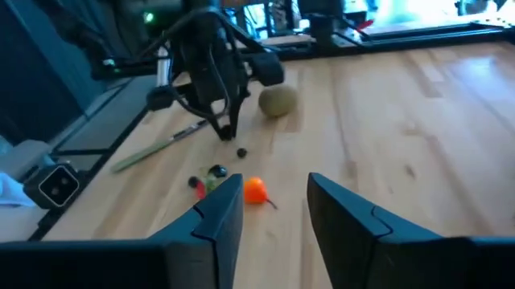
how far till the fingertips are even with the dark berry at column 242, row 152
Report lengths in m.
0.251
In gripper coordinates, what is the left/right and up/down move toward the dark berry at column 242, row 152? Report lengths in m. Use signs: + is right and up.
[-0.031, -0.089]
